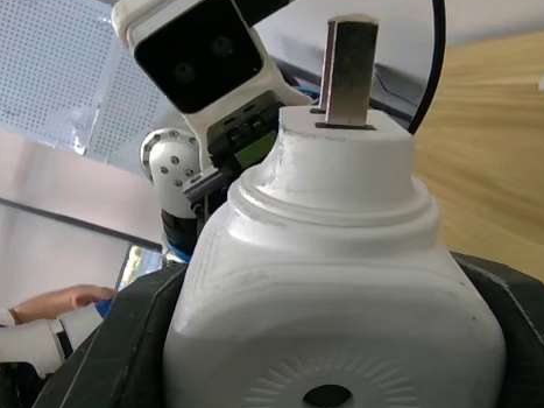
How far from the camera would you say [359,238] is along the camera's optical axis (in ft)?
0.22

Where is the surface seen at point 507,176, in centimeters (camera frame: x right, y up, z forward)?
(21.6, 2.5, 41.4)

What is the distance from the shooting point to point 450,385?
0.228 ft

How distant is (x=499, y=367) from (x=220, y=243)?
4.9 centimetres

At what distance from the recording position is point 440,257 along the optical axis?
7.3 cm

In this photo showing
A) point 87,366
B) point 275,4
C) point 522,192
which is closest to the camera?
point 87,366

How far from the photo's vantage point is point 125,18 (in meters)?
0.17

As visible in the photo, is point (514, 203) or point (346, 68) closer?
point (346, 68)

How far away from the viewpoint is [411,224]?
0.07m

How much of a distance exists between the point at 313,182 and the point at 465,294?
28mm

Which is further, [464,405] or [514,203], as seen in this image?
[514,203]

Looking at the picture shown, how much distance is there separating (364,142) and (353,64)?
0.02 m

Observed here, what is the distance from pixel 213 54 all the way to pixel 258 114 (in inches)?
1.19

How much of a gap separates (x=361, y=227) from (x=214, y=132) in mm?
139

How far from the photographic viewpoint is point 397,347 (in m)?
0.07

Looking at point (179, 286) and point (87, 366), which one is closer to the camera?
point (87, 366)

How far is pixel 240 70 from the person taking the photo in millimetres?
188

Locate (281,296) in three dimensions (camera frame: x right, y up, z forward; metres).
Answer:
(0.001, -0.013, 0.064)

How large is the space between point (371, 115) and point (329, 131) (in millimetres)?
17

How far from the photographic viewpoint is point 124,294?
7.8cm

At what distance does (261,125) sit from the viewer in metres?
0.19

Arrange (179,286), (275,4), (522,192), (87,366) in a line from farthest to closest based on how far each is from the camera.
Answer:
1. (522,192)
2. (275,4)
3. (179,286)
4. (87,366)

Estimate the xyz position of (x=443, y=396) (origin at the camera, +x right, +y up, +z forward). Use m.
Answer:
(0.027, -0.031, 0.071)
